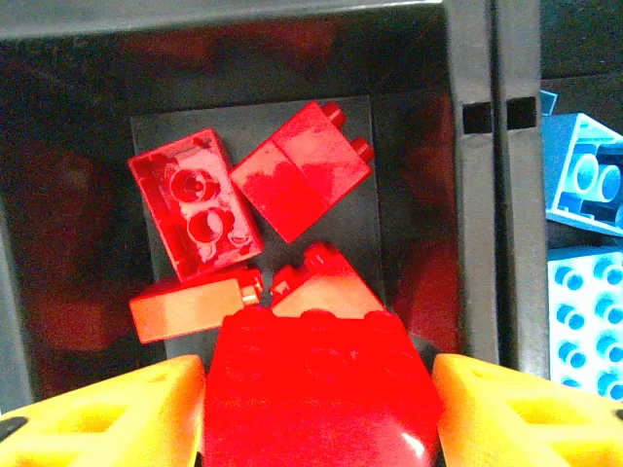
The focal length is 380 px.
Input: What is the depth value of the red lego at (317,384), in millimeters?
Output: 72 millimeters
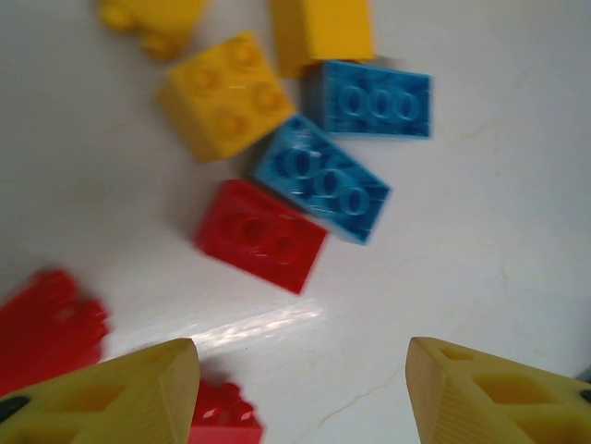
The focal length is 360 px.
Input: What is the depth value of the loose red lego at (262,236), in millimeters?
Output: 147 millimeters
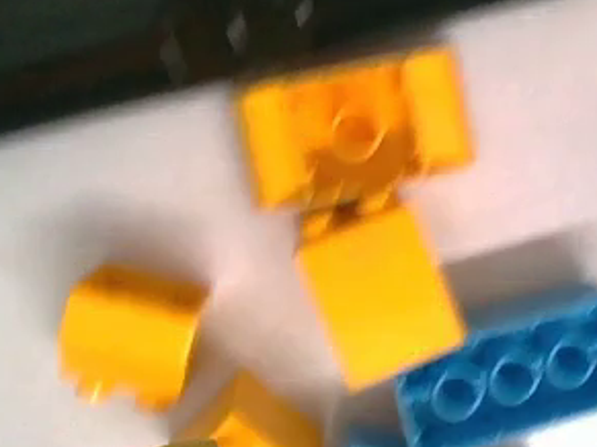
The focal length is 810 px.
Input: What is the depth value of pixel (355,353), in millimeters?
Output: 204 millimeters
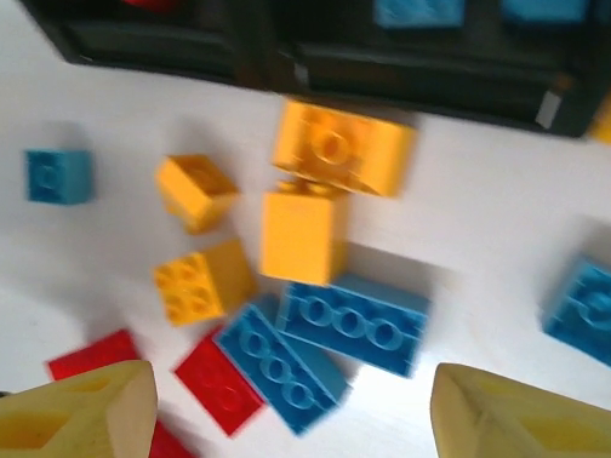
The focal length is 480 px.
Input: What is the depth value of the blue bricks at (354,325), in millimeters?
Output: 219 millimeters
